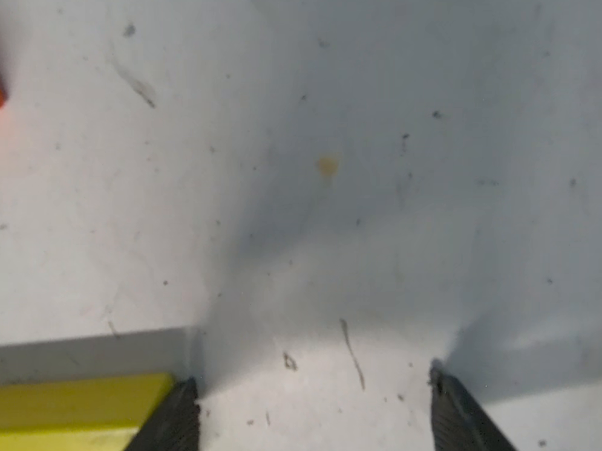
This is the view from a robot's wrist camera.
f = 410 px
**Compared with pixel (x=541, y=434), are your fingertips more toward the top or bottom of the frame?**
top

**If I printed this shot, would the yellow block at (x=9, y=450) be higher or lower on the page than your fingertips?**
lower

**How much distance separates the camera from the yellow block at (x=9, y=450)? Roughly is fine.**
94 millimetres

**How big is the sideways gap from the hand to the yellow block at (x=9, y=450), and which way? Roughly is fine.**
left: 69 millimetres

